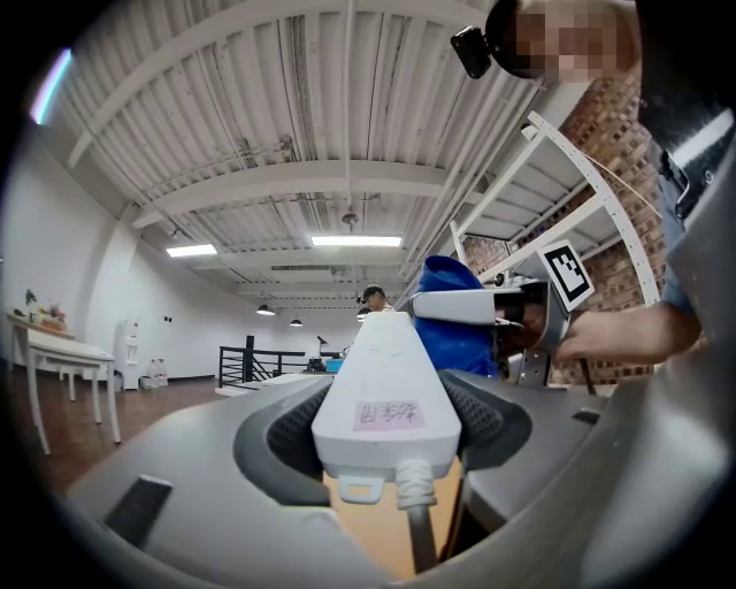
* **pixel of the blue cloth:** (458, 328)
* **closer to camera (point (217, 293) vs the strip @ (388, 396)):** strip @ (388, 396)
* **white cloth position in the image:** not in view
